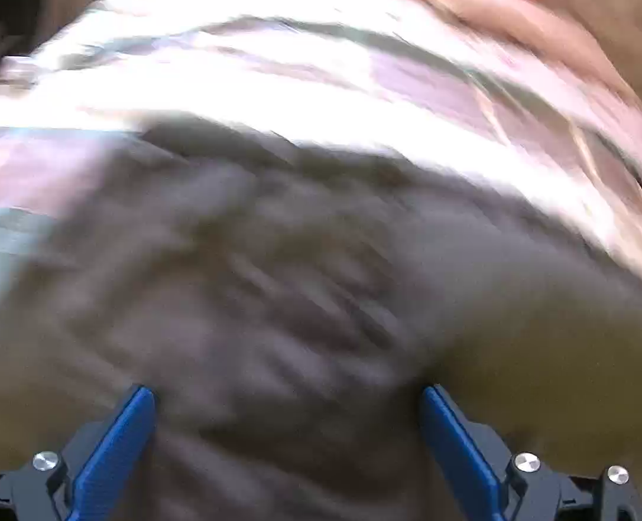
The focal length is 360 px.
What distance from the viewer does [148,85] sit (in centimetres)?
38.9

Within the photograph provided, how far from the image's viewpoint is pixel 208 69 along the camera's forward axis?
41.8cm

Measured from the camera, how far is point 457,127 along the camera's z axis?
17.22 inches

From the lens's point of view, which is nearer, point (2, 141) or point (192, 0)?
point (2, 141)

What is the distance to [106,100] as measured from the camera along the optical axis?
1.211 feet

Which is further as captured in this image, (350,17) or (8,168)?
(350,17)

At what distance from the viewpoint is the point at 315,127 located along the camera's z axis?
379mm

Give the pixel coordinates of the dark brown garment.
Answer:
[314, 326]

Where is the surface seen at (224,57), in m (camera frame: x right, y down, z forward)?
(-0.125, -0.287, 0.438)

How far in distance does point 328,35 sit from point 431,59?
17.8cm

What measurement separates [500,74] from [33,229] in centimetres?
78.5

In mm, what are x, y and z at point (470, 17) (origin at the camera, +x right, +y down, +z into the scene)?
(389, -614, 707)

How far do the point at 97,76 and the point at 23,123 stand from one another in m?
0.125

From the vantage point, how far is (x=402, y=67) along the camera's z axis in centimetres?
50.0

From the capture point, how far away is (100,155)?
1.047 feet

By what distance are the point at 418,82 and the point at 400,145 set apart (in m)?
0.175

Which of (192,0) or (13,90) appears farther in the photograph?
(192,0)

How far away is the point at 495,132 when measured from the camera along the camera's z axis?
45.6 centimetres
